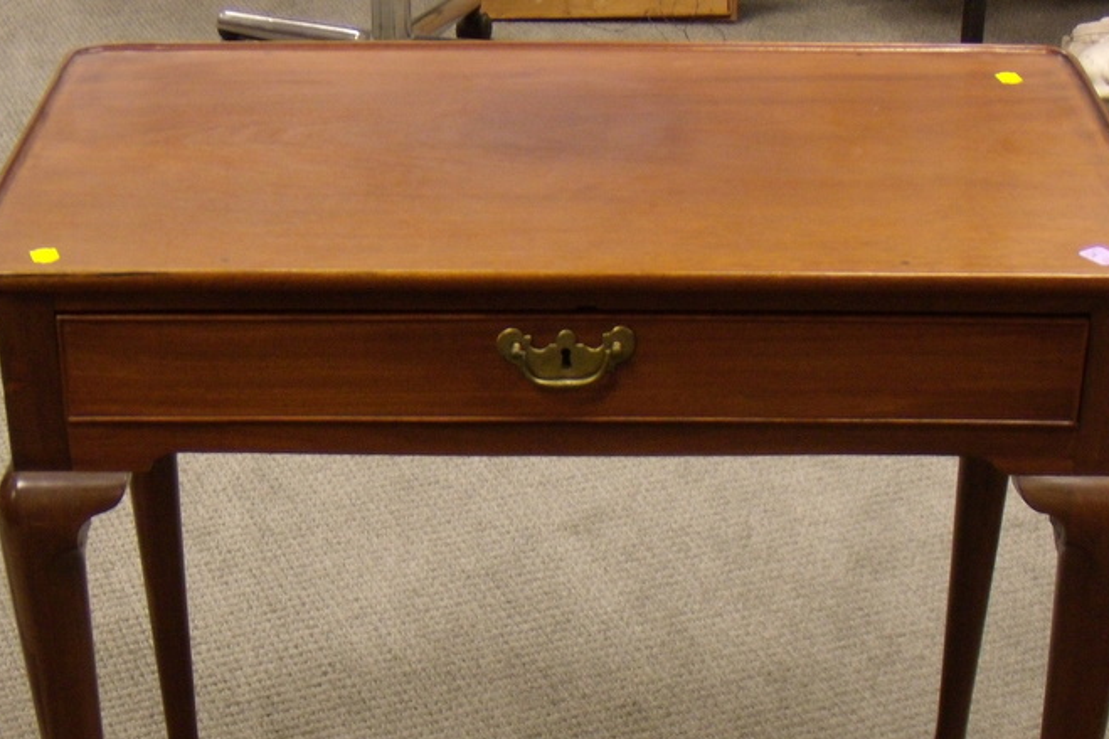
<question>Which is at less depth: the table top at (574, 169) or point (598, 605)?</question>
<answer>The table top at (574, 169)</answer>
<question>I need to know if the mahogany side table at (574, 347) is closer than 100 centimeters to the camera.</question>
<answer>No</answer>
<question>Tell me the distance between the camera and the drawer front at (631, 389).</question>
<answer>Approximately 190 centimeters</answer>
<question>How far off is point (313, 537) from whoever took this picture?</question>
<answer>Approximately 291 centimeters</answer>
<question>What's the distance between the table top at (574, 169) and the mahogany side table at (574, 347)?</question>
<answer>Approximately 17 centimeters</answer>
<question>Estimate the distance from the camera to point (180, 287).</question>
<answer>Approximately 185 centimeters</answer>
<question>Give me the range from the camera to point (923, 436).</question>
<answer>Approximately 191 centimeters</answer>
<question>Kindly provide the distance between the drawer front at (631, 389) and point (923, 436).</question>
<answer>Approximately 20 centimeters</answer>
